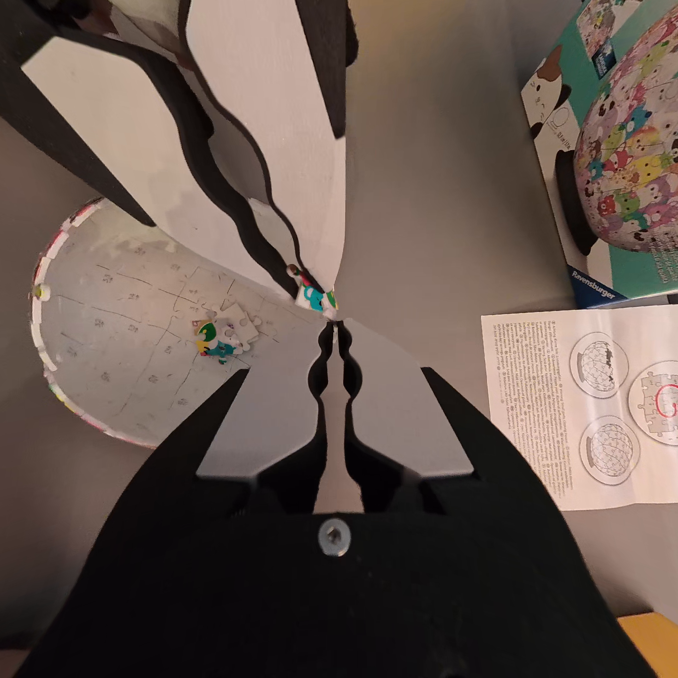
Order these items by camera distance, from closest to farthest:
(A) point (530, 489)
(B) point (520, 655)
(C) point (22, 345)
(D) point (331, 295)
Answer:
1. (B) point (520, 655)
2. (A) point (530, 489)
3. (D) point (331, 295)
4. (C) point (22, 345)

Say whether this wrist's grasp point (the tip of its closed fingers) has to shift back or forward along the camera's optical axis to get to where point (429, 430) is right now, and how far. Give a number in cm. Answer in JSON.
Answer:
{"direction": "back", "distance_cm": 7.1}

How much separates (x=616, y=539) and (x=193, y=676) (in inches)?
12.09

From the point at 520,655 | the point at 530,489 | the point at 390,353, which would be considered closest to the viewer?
the point at 520,655

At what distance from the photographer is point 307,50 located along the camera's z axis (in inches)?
2.64

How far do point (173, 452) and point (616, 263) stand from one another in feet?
0.889

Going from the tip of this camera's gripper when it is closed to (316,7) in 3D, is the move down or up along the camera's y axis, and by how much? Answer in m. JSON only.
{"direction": "up", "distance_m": 0.066}

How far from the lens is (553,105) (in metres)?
0.214

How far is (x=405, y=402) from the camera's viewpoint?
0.272ft

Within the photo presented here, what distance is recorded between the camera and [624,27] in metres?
0.163

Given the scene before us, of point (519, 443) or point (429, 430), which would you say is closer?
point (429, 430)

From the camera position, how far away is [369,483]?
0.073 meters

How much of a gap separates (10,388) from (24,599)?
14.6 centimetres

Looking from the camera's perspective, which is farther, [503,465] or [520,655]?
[503,465]

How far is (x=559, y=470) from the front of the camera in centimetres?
21.5

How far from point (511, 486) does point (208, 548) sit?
0.061m

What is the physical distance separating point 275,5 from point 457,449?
0.357ft

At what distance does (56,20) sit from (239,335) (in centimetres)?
15.9

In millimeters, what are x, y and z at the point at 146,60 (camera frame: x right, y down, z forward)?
(-45, -65, 67)

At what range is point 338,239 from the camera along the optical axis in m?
0.103

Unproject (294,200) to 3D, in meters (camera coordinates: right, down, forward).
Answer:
(-0.014, -0.043, 0.088)

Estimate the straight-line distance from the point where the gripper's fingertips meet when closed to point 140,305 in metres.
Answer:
0.118

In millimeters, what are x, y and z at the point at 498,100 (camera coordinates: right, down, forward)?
(135, -202, 241)

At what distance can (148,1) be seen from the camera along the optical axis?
7.2cm

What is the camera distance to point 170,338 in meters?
0.185

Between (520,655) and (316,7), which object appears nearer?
(520,655)

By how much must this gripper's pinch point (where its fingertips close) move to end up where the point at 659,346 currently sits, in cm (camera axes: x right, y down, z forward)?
(25.5, 1.3, 8.0)
